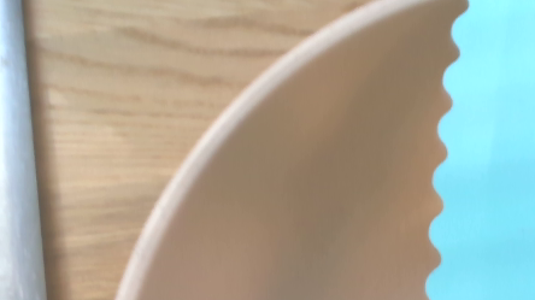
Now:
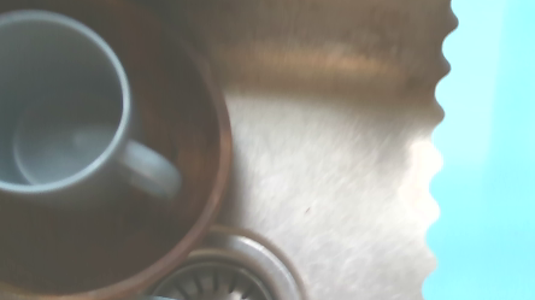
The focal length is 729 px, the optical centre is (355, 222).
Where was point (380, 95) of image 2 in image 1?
out of view
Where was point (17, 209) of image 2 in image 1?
out of view
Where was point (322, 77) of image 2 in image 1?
out of view
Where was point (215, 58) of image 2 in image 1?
out of view
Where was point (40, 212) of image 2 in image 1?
out of view
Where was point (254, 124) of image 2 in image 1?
out of view
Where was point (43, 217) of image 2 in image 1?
out of view
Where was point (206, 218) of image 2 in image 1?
out of view
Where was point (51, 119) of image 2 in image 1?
out of view
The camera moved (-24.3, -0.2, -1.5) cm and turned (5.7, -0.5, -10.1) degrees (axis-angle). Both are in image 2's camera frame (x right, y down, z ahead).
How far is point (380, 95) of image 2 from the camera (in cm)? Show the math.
In image 1: out of view, so can't triangulate
Estimated depth ≈ 45.8 cm
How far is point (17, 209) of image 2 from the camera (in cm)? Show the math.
In image 1: out of view, so can't triangulate
Estimated depth ≈ 40.8 cm
